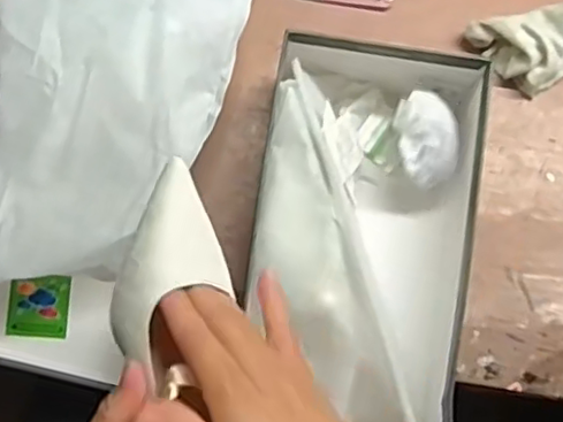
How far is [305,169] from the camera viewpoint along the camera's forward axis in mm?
514

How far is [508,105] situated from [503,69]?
32 millimetres

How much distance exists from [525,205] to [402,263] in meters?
0.12

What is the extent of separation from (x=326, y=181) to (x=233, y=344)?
6.90 inches

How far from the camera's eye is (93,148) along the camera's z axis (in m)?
0.51

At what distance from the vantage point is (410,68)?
563 mm

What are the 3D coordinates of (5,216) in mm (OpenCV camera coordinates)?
(-207, 4, 518)

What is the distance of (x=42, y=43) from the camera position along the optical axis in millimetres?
509

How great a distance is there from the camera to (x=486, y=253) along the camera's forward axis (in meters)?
0.59

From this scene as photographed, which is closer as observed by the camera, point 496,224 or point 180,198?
point 180,198

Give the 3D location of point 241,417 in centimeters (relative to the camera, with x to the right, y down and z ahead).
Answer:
(-2.0, 10.2, 35.4)

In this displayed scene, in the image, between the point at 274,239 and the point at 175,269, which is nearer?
the point at 175,269

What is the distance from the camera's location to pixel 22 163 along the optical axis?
51.9cm

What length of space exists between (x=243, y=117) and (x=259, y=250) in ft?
0.51

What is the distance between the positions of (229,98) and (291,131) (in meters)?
0.11

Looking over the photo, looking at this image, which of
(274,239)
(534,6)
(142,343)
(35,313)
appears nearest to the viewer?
(142,343)

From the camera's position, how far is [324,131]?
0.52m

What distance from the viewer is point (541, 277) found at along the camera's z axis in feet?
1.93

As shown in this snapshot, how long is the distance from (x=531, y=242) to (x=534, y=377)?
108 millimetres

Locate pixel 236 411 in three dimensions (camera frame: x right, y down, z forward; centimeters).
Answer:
(-2.3, 10.0, 35.5)

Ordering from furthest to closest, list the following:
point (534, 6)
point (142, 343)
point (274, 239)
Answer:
point (534, 6)
point (274, 239)
point (142, 343)

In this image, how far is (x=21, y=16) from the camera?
0.51m

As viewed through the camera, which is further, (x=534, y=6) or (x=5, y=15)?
(x=534, y=6)
